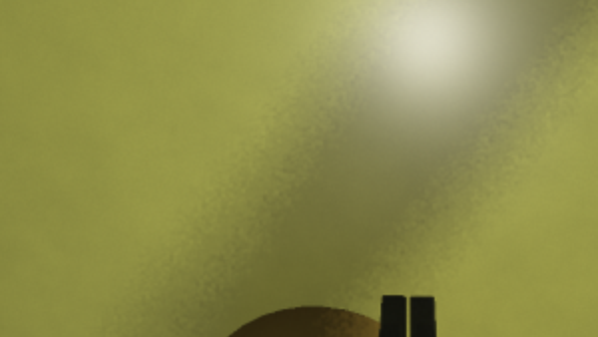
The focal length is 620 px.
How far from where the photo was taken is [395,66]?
0.193 m

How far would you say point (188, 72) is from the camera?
0.204m

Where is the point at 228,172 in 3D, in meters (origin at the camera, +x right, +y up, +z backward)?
(-0.023, -0.001, -0.217)

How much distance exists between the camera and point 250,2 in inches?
7.56

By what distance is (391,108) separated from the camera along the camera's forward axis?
199mm

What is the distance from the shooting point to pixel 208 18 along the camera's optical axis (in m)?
0.196

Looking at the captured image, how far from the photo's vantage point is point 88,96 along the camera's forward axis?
0.698ft

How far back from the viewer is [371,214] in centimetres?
21.6

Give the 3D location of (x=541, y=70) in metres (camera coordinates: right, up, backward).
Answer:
(0.076, 0.031, -0.187)

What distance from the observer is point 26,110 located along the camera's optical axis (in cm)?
21.8

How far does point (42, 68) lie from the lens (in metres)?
0.211
